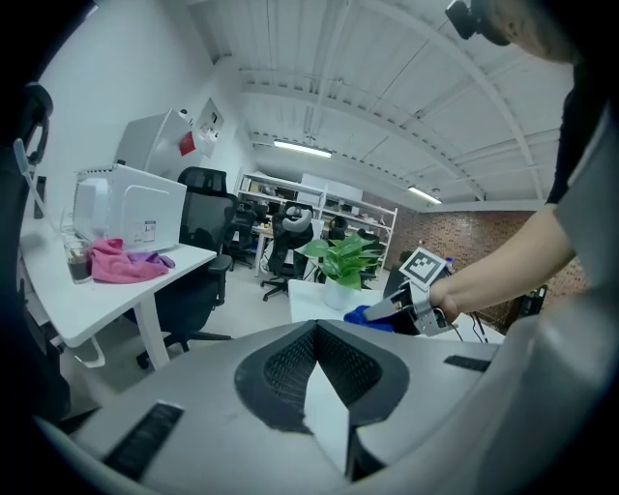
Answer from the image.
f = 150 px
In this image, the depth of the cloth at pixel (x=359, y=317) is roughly 0.9 ft.
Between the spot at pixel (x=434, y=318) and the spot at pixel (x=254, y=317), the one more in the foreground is the spot at pixel (x=434, y=318).
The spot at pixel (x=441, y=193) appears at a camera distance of 11.0 ft.
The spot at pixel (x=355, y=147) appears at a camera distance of 9.2 ft.
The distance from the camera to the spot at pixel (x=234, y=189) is 9.8 ft.
